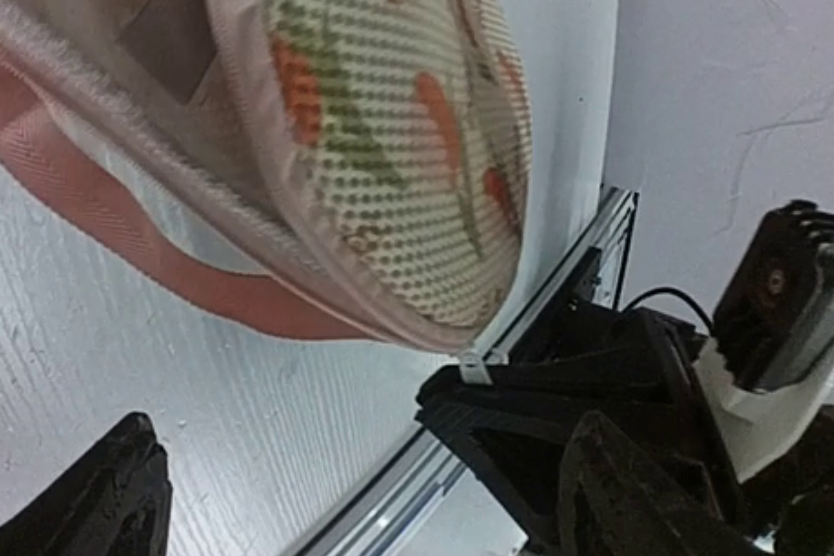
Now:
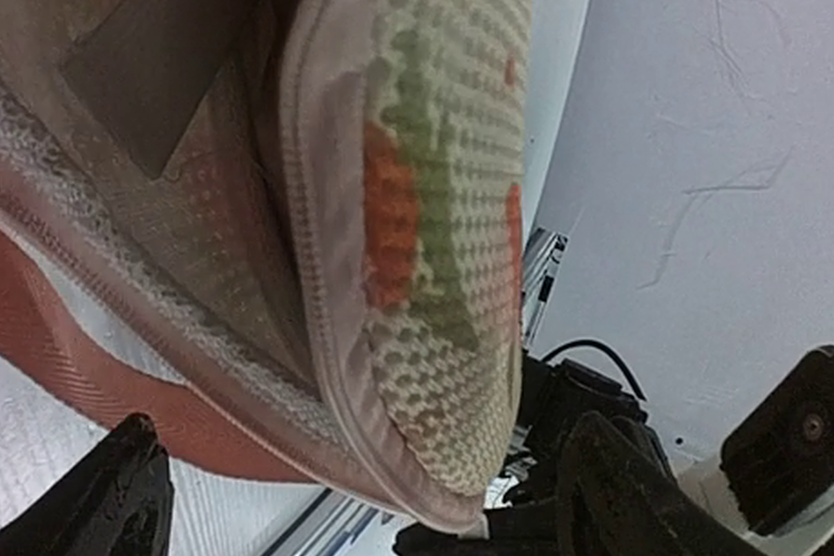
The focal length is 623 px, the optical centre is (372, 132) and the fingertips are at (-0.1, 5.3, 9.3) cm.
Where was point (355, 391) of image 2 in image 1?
[300, 204]
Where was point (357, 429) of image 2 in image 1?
[318, 245]
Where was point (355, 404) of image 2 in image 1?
[304, 216]
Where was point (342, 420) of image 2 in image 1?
[306, 239]
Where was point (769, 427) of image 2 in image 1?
[744, 290]
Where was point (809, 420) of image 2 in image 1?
[772, 276]
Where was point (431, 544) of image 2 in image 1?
[441, 387]
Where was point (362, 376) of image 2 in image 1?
[305, 195]
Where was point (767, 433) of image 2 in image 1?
[743, 295]
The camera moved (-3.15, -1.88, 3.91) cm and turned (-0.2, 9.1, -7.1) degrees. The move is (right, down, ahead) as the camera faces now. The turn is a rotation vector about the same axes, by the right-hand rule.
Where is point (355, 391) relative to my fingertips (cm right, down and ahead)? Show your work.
Same point in image 1: (300, 204)
Lens distortion: too large to triangulate
Estimated depth ≈ 7.9 cm
Right of the camera ≈ -0.2 cm
Down from the camera ≈ 3.5 cm
Offset = (right, down, depth) − fingertips = (-0.2, 3.5, 7.9) − (-0.1, 5.3, 9.3) = (-0.1, -1.8, -1.4) cm
Would the fingertips close on that exact spot? no
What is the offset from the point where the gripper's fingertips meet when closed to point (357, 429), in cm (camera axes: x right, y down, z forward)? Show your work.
Same point in image 1: (318, 245)
Lens distortion: too large to triangulate
Estimated depth ≈ 8.0 cm
Right of the camera ≈ -0.2 cm
Down from the camera ≈ 4.1 cm
Offset = (right, down, depth) − fingertips = (-0.2, 4.1, 8.0) − (-0.1, 5.3, 9.3) = (-0.1, -1.2, -1.3) cm
Would the fingertips close on that exact spot? maybe
